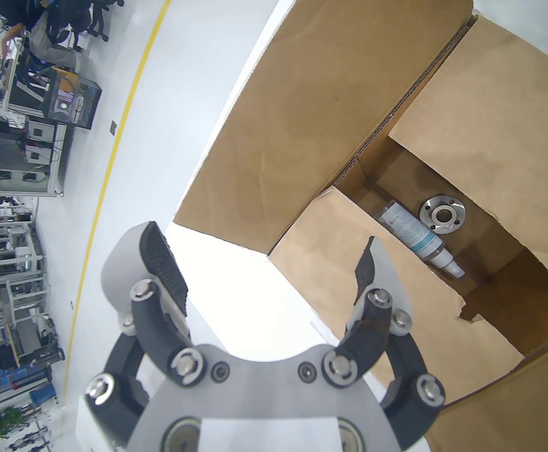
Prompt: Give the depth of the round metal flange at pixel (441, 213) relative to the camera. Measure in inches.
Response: 11.4 in

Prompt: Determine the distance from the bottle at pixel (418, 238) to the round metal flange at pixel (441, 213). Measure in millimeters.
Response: 60 mm

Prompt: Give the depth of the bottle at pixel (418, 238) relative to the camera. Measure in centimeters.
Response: 27.8 cm

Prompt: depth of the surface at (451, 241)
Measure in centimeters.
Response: 29.0 cm

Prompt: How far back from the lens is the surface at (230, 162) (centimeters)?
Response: 17.5 cm

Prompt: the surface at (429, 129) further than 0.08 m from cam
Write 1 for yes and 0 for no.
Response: 1

